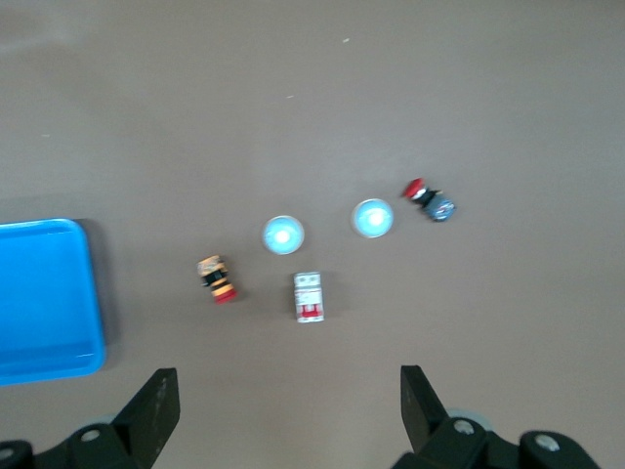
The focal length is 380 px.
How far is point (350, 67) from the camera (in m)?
0.615
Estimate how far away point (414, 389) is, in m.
0.128
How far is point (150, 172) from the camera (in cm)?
62.5
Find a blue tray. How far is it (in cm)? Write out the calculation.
Pixel: (51, 327)
Edges: (36, 220), (53, 378)
Span in pixels = √((53 - 36)² + (378 - 220)²) = 159 px
True span ≈ 26.1 cm
Depth = focal length · true span / span in pixels = 380 · 26.1 / 159 = 62.4 cm
